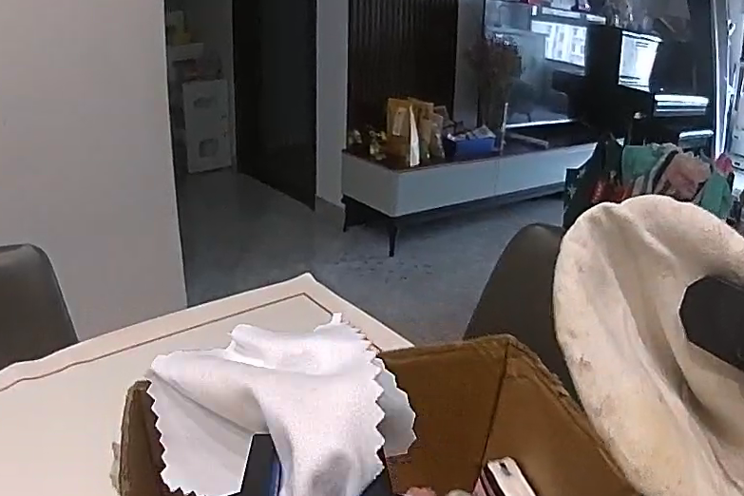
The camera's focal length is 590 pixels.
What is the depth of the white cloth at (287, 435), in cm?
14.0
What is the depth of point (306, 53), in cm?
273.4
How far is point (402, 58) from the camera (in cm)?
252.7
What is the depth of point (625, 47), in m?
3.169
